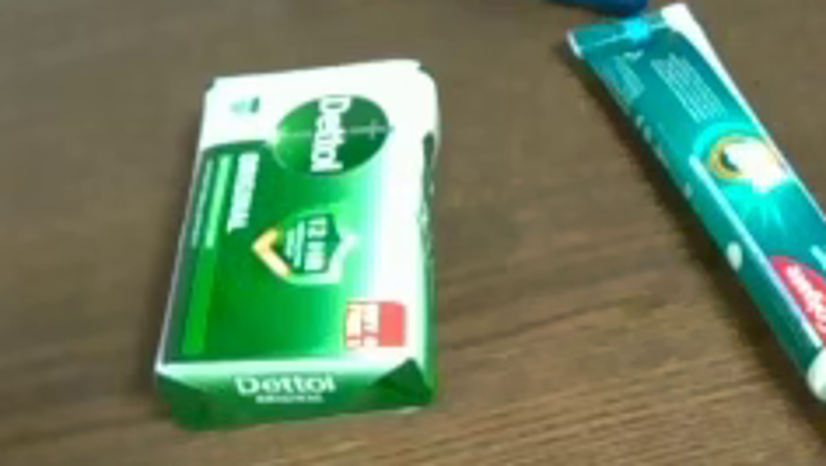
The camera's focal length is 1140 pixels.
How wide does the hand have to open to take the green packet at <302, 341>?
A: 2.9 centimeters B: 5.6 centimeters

B: 5.6 centimeters

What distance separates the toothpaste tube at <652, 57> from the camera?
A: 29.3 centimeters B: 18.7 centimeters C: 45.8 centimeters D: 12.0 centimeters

A: 29.3 centimeters

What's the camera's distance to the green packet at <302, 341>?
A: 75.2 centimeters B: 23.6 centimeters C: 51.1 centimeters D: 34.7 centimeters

B: 23.6 centimeters

